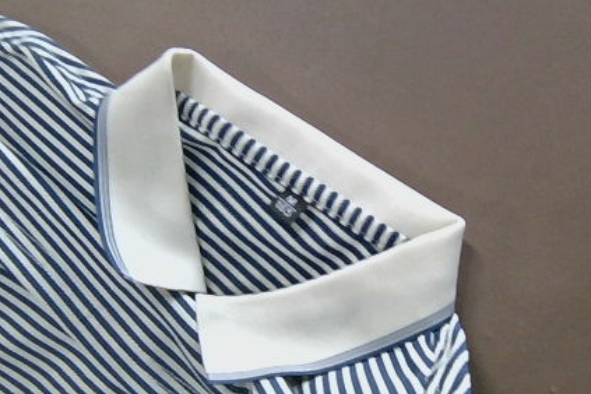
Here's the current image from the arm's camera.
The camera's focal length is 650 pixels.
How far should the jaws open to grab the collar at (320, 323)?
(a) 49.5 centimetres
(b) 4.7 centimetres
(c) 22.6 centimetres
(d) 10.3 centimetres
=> (d)
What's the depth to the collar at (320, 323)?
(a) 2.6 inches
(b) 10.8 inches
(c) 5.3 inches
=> (b)
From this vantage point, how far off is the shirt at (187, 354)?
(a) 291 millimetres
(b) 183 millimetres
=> (a)
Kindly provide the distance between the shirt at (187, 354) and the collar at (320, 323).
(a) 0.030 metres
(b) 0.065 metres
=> (b)
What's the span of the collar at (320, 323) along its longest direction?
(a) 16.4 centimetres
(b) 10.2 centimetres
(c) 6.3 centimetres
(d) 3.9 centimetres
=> (a)
